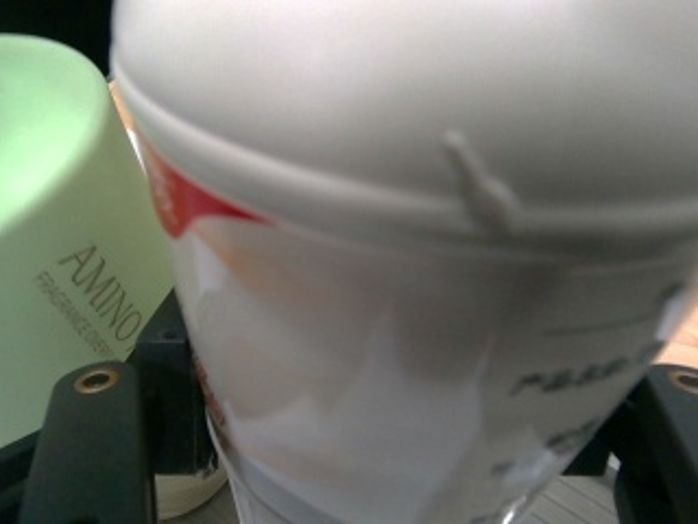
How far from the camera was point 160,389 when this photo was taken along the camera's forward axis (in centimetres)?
7.6

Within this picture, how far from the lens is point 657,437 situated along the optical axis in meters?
0.065

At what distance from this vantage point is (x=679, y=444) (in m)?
0.061

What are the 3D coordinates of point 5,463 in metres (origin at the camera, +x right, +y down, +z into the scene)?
(-0.047, 0.027, 0.061)

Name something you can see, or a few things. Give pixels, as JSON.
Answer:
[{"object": "cream bottle", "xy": [424, 219]}]

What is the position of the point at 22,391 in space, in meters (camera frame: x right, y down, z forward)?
(-0.075, 0.030, 0.104)

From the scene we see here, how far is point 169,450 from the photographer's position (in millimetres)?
76

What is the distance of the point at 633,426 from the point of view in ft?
0.240

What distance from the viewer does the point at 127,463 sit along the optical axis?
2.14 inches

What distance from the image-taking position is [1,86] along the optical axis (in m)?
0.090

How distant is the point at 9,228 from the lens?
8.0 centimetres
